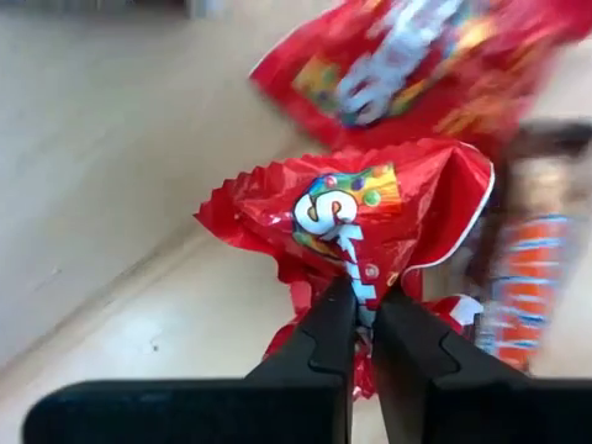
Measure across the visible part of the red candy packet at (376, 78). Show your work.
Real size: about 7.9 cm
Edges: (252, 78), (542, 78)
Size in the image = 542 - 252 = 290 px
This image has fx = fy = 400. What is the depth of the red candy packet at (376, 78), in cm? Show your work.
Distance from the camera = focal length * real size / size in the image = 400 * 7.9 / 290 = 10.9 cm
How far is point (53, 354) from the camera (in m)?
0.13
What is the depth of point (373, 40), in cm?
9.7
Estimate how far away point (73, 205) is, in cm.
11.6
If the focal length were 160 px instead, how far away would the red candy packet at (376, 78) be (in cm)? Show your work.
Distance from the camera = focal length * real size / size in the image = 160 * 7.9 / 290 = 4.4 cm
